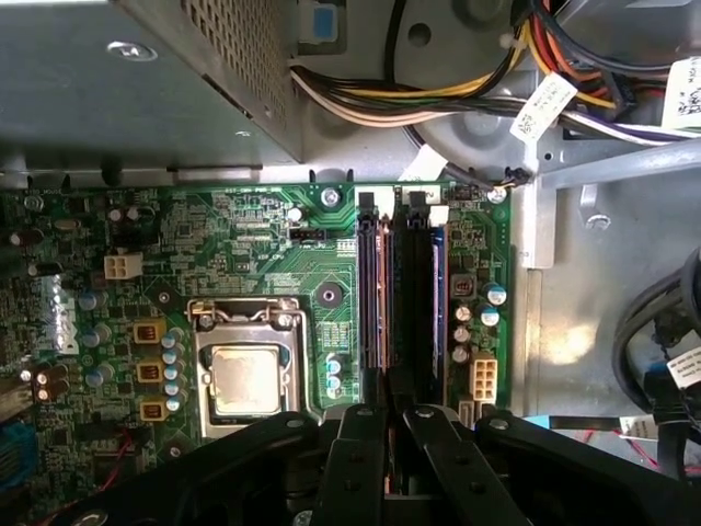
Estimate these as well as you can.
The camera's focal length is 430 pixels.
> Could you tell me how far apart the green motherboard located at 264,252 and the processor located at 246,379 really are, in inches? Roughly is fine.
As the crow flies, the green motherboard located at 264,252 to the processor located at 246,379 is 2 in.
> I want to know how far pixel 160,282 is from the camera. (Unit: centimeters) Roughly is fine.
The camera sees pixel 160,282 at a depth of 20 cm.
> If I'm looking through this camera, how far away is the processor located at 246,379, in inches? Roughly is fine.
The range from the camera to the processor located at 246,379 is 8 in.
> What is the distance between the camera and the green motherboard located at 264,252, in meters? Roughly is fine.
Looking through the camera, the green motherboard located at 264,252 is about 0.19 m away.
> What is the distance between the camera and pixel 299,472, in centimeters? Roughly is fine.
Pixel 299,472 has a depth from the camera of 11 cm.
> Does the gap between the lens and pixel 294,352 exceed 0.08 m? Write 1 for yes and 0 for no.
1
